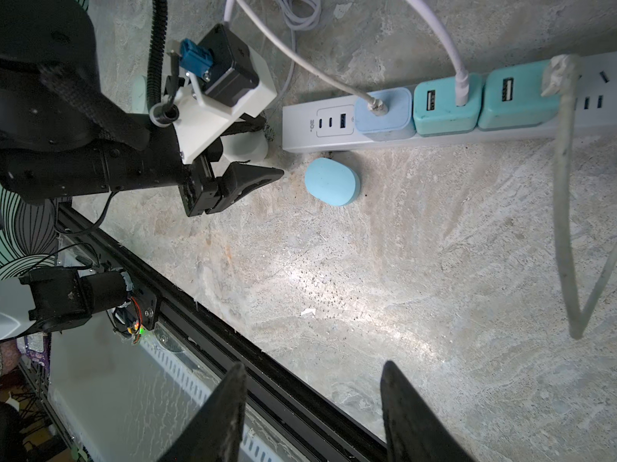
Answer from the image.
The z-distance from the camera to the spot at pixel <510, 441> is 23.4 centimeters.
The spot at pixel <190, 347> appears at a camera distance of 42.5 centimeters.
From the viewpoint of this photo, the spot at pixel <65, 99> is 13.7 centimeters away.
The spot at pixel <490, 298> is at a depth of 23.4 centimeters.
A string stretched from the spot at pixel <358, 210> to the spot at pixel <95, 277> would measure 46.5 centimeters.
Along the camera's viewing axis, the spot at pixel <358, 210> is 28.2 centimeters out.
Relative to the camera, the spot at pixel <441, 150> sits at a depth of 24.3 centimeters.
In this image, the depth of the spot at pixel <95, 277> is roughly 44.9 centimeters.
